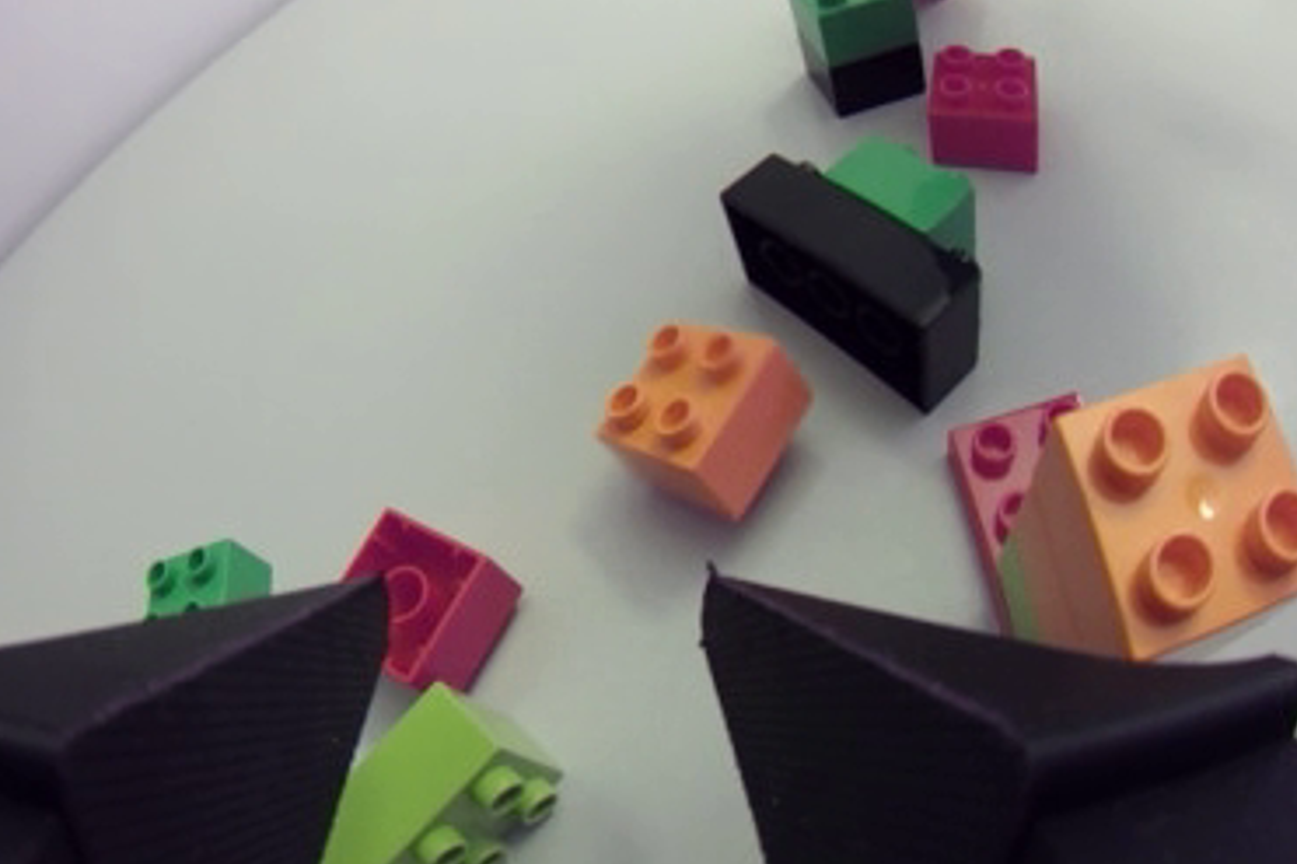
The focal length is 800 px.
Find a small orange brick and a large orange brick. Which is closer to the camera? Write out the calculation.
Small orange brick: pixel (704, 414), depth ≈ 15.3 cm
Large orange brick: pixel (1172, 505), depth ≈ 6.8 cm
Depths: 6.8 < 15.3
Closer to the camera: large orange brick
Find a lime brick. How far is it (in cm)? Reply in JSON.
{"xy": [428, 830], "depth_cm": 12.3}
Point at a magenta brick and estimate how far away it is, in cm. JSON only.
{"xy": [431, 599], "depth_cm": 16.4}
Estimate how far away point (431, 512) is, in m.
0.202
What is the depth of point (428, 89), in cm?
33.9
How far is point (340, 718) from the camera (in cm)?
10.2
